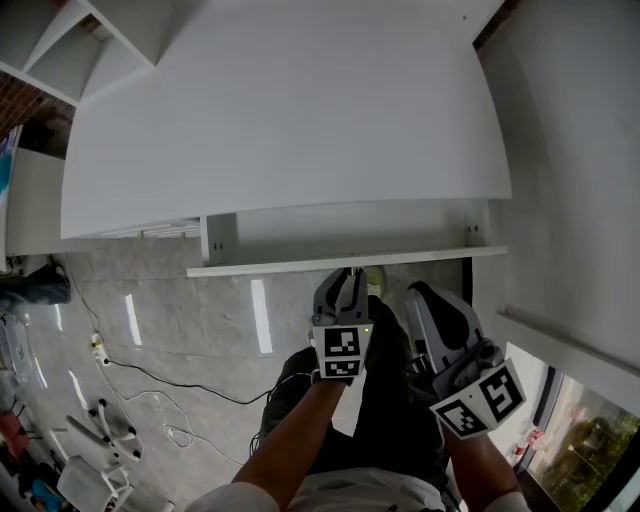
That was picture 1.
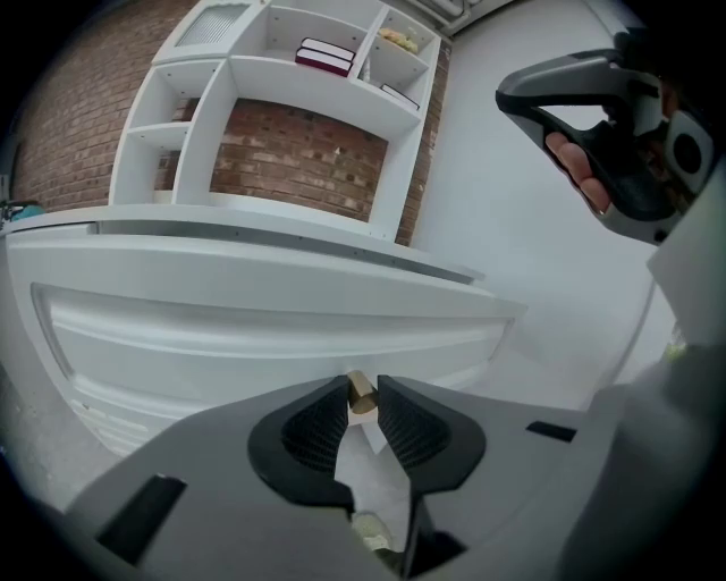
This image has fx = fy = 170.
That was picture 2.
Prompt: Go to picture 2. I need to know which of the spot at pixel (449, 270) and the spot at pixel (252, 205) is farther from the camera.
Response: The spot at pixel (252, 205).

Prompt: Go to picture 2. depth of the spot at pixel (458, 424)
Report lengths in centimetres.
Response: About 5.1 cm.

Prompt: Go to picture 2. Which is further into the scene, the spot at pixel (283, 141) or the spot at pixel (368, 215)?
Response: The spot at pixel (368, 215).

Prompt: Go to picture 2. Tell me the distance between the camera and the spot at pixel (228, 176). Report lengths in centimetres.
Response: About 52.1 cm.

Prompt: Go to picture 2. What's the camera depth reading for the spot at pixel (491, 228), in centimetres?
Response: About 56.0 cm.

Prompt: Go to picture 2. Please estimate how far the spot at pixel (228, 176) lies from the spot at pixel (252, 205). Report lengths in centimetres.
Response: About 20.5 cm.

